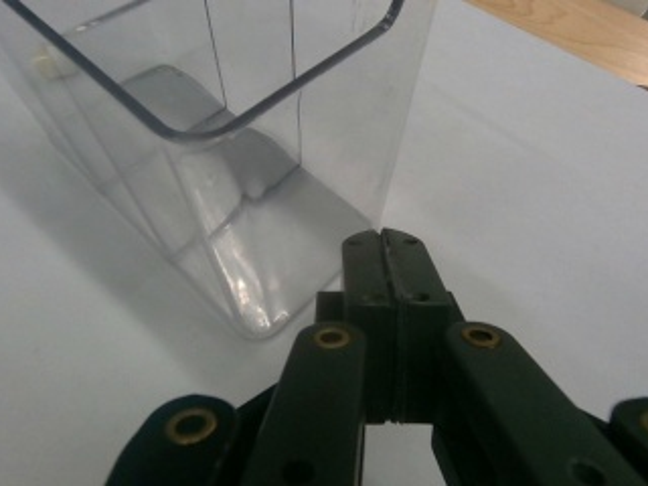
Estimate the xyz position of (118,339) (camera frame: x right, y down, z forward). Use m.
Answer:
(-0.061, 0.029, 0.133)

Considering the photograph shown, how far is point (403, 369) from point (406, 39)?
60mm

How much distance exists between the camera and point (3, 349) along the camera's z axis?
131 millimetres

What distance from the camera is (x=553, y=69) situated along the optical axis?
0.20m

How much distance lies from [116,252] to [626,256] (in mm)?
176

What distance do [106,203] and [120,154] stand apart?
77 mm

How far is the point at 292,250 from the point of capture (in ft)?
0.34

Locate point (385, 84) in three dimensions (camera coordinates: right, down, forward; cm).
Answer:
(1.2, -3.1, 8.5)

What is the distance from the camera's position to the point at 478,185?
0.542 feet

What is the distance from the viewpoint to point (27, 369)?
12.8cm

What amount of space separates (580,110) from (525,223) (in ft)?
0.24

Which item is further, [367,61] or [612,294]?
[612,294]

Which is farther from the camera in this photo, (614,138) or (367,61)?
(614,138)

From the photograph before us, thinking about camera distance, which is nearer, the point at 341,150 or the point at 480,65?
the point at 341,150

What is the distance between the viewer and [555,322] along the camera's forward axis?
0.14m

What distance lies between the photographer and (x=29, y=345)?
131 millimetres

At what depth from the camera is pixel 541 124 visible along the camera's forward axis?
18.3cm
